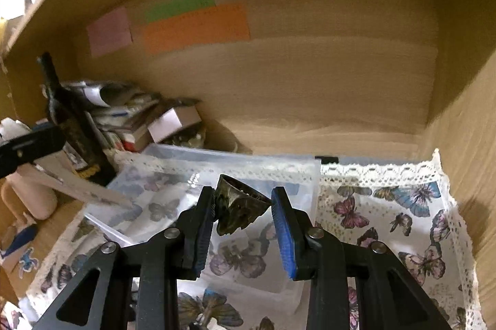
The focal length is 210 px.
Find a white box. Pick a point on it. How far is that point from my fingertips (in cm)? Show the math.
Where the fingertips would meet: at (243, 200), depth: about 12.9 cm
White box: at (177, 118), depth: about 33.2 cm
Forward = object depth - fingertip depth = 33.2 - 12.9 = 20.3 cm
Right of the fingertips: about -10.6 cm
Down from the fingertips: about -7.5 cm
Straight-line distance = sqrt(forward^2 + right^2 + down^2) = sqrt(20.3^2 + (-10.6)^2 + (-7.5)^2) = 24.1 cm
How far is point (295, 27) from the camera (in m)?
0.269
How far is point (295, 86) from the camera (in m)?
0.322
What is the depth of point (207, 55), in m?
0.331
